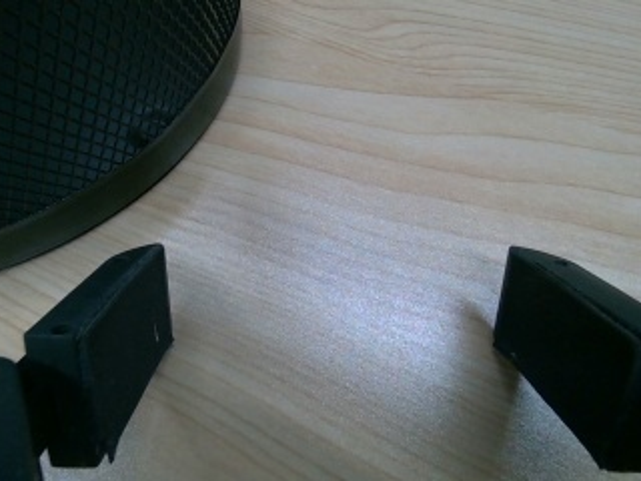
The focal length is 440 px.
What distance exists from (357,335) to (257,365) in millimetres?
24

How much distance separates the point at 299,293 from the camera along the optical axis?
107mm

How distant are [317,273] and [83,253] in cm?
6.1

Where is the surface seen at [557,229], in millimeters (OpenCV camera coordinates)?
(64, -3, 120)

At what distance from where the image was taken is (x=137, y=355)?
0.07 metres

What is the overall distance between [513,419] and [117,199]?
108mm

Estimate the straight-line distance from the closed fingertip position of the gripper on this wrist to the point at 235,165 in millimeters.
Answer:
41

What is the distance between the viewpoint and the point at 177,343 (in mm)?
99

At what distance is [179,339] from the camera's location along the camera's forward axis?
3.93 inches

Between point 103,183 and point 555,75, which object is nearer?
point 103,183

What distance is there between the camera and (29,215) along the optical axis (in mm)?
94

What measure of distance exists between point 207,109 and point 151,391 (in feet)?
0.26

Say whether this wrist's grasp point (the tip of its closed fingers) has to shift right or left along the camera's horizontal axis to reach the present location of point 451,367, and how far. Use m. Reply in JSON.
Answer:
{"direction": "right", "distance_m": 0.027}

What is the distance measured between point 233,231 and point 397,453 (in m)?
0.07

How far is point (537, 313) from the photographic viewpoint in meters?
0.08

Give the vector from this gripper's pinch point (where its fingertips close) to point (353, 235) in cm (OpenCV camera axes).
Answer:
(0.6, -0.8, 0.3)

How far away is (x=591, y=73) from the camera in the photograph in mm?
152

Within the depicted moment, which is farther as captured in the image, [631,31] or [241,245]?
[631,31]

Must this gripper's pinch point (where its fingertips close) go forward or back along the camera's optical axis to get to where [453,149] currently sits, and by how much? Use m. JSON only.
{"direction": "forward", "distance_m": 0.020}

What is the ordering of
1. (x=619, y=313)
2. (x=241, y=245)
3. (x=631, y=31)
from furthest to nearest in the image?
(x=631, y=31), (x=241, y=245), (x=619, y=313)

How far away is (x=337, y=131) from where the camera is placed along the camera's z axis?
0.438ft

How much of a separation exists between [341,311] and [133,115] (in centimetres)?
6.8

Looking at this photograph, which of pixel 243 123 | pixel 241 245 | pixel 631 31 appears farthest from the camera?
pixel 631 31

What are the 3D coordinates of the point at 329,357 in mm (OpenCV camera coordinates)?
(2, 27, 100)

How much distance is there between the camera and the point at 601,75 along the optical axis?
0.15m

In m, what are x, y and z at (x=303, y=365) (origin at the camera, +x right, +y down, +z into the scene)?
(-0.004, 0.028, 0.099)

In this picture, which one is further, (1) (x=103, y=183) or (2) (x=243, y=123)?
(2) (x=243, y=123)
